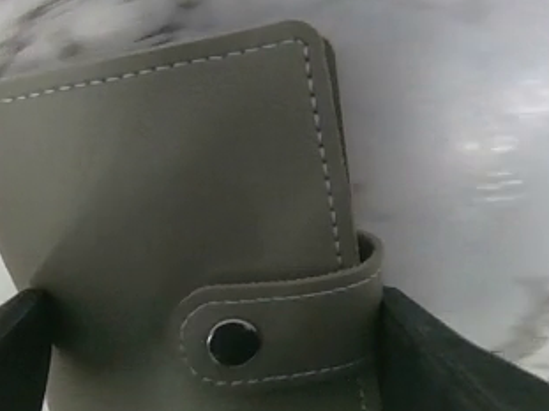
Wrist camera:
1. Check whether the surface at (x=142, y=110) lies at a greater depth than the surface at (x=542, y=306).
No
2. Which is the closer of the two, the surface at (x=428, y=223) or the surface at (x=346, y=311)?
surface at (x=346, y=311)
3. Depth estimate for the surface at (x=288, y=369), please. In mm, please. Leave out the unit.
128
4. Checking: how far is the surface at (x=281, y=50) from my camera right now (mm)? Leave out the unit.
115
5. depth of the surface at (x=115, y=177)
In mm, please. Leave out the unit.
122
